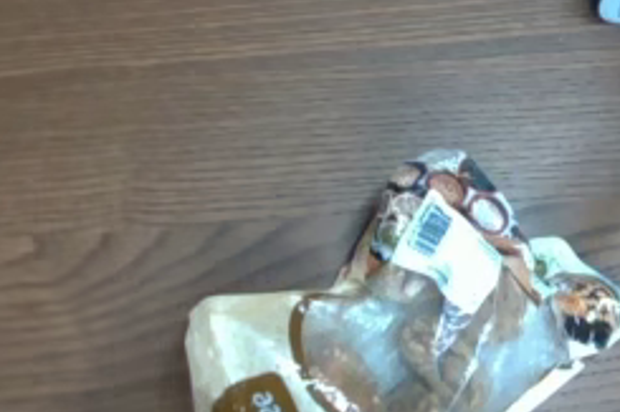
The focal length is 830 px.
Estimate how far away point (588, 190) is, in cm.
43.3
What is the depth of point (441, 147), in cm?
43.6
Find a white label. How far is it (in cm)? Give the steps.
Pixel: (444, 251)
Edges: (410, 224), (495, 283)
Span in pixels = √((495 - 410)² + (283 - 224)²) = 103 px
Physical span ≈ 4.8 cm
Distance from the camera = focal length × physical span / span in pixels = 830 × 4.8 / 103 = 38.7 cm
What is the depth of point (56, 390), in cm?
41.7
